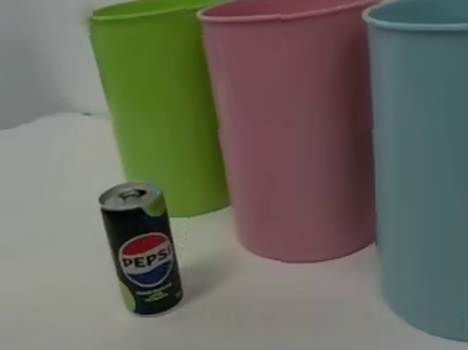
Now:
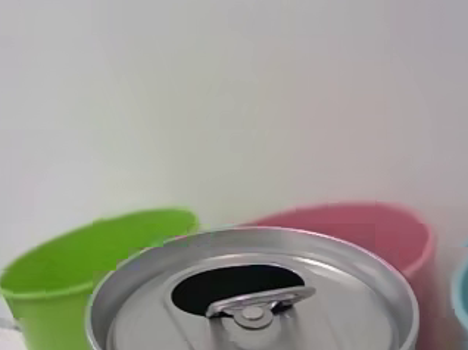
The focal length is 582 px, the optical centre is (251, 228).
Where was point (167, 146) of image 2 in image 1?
out of view
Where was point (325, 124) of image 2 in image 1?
out of view
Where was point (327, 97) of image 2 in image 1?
out of view
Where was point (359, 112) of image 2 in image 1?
out of view
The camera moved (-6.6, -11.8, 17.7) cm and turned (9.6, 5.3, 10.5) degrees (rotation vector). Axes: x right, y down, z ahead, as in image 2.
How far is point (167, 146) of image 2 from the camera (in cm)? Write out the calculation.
In image 1: out of view, so can't triangulate
Depth ≈ 54.1 cm
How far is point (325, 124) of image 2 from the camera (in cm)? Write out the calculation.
In image 1: out of view, so can't triangulate
Depth ≈ 44.5 cm
